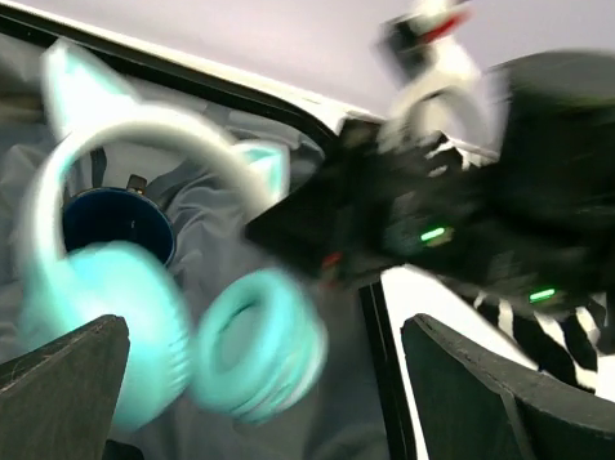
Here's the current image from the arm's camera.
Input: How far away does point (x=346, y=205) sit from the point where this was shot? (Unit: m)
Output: 0.294 meters
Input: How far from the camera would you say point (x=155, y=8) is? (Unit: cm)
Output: 66.5 centimeters
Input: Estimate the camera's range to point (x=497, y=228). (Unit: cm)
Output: 24.6 centimeters
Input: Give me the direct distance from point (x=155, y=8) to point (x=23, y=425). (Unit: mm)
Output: 679 millimeters
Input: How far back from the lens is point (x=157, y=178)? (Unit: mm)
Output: 491 millimeters
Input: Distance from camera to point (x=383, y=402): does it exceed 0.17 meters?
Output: Yes
